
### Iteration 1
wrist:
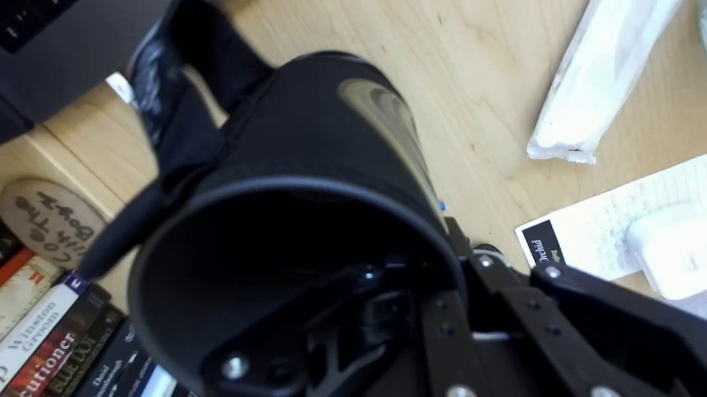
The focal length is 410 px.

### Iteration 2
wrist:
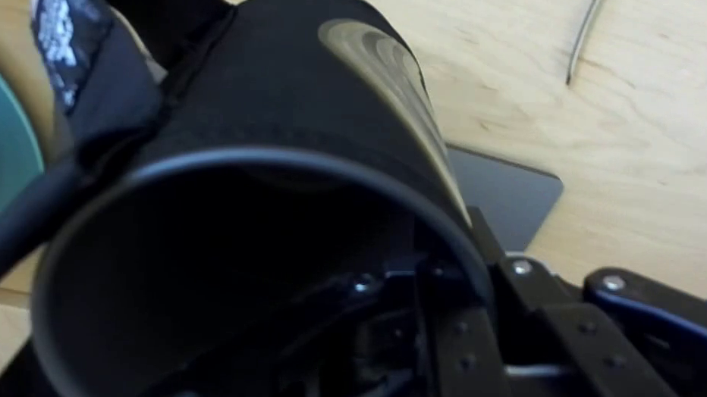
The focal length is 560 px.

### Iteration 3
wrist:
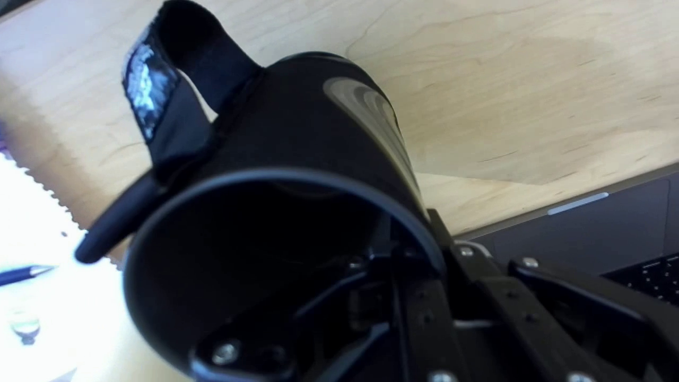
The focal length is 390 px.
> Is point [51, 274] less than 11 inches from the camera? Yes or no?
No
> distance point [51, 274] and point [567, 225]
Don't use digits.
Nineteen inches
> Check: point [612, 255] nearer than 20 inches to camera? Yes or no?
Yes
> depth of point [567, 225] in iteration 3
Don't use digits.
Fifteen inches
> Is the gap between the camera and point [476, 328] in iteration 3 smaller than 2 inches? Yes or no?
No
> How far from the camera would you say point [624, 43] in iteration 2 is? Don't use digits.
Fourteen inches
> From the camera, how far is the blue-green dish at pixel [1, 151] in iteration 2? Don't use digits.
Fifteen inches
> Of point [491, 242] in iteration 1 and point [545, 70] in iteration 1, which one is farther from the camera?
Point [491, 242] in iteration 1
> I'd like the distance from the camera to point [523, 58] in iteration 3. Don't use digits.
Twelve inches
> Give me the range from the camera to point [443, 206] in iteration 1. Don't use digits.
Twelve inches
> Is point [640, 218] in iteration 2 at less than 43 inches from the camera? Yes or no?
Yes
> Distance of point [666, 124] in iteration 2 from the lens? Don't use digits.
Fifteen inches
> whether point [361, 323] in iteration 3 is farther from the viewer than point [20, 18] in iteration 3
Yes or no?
No
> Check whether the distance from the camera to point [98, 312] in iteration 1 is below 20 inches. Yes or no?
Yes
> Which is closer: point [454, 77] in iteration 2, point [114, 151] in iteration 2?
Point [114, 151] in iteration 2
